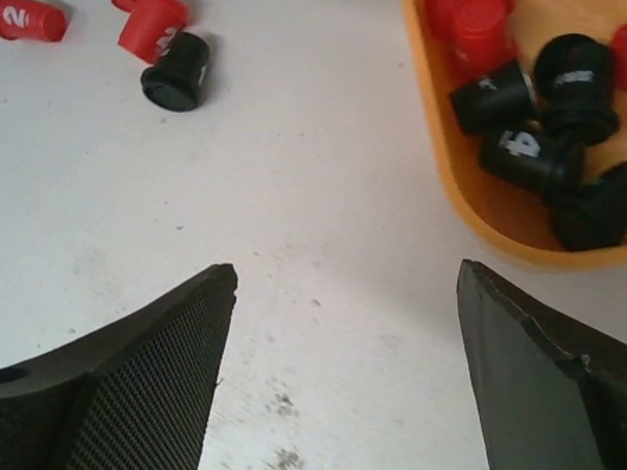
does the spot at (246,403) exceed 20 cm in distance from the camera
yes
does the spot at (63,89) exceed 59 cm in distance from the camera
no
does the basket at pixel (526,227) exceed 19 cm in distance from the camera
yes
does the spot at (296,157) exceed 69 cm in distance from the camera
no
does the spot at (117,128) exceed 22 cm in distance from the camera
yes
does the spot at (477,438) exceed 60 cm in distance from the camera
no
